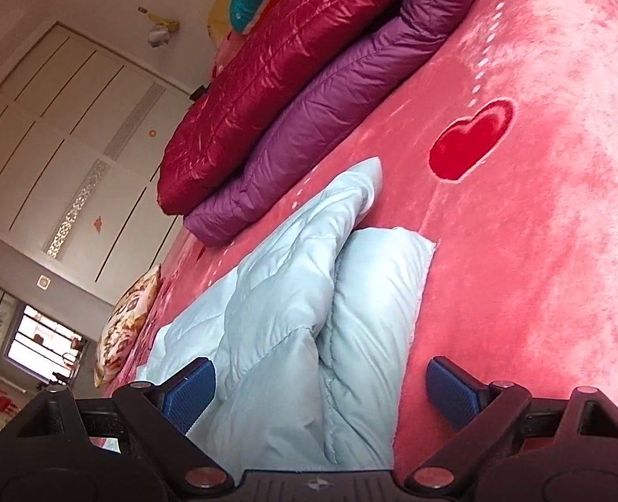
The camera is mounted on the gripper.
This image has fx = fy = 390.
### In the actual world, the white wardrobe at (56,149) is how far from pixel (112,238)? Use m. Round it.
About 0.8 metres.

### Nearer to camera: pixel (112,177), or pixel (417,54)?
Pixel (417,54).

### If you measured straight from pixel (67,299) to pixel (120,81) with a ruler, what would you get? Use m. Round it.
About 1.7 metres.

### Estimate, in the real 3D scene, the distance from pixel (112,177) to pixel (91,135). Use m. Round it.
About 0.4 metres.

### what depth is pixel (67,299) at
Use m. Round it.
About 2.5 metres.

### Depth estimate for the white wardrobe at (56,149), please. Use m. Round it.
About 2.2 metres.

